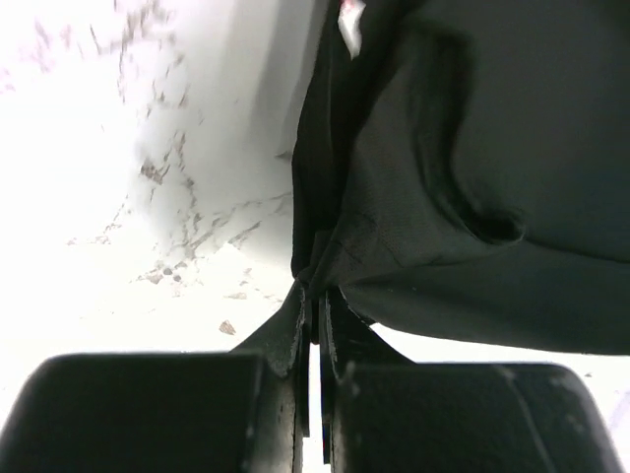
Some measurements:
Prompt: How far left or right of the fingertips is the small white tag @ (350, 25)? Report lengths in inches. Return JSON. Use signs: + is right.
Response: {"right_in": 0.6}

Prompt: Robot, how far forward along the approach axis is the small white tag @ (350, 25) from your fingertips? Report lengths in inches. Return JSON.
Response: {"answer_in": 4.1}

